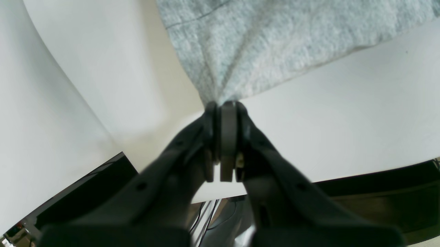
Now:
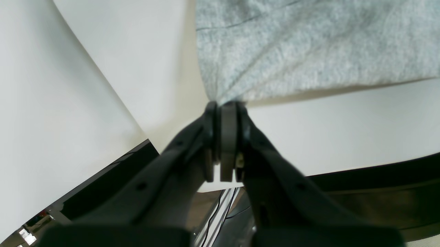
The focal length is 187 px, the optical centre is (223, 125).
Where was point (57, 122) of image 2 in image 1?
[25, 133]
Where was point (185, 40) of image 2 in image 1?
[159, 54]
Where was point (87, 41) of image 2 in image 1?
[58, 50]
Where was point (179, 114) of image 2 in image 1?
[155, 127]
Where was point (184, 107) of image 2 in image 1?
[159, 120]
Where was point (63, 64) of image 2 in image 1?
[33, 72]
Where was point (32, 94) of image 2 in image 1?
out of view
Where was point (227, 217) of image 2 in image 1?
[208, 228]
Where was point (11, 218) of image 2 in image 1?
out of view
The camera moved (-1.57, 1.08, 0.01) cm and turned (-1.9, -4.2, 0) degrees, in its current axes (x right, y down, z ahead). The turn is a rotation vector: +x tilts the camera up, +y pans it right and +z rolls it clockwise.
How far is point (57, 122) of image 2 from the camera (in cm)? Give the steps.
Match in image 1: (25, 133)
Lens distortion: too large to triangulate
Depth ~ 41.9 cm
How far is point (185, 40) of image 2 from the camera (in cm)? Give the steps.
Match in image 1: (159, 54)
Lens distortion: small
Without the rotation = (159, 54) rotated by (1.9, 4.2, 0) degrees = (173, 48)
Shift in x = 173 - 185 = -12 px
Pixels from centre = 173 - 223 = -50 px
Depth = (focal length * move right - pixels from centre * move ahead) / shift = (187 * (-1.57) - (-50) * 0.01) / (-12) = (-293.59 - (-0.5)) / (-12) = -293.09 / (-12) = 24.4 cm
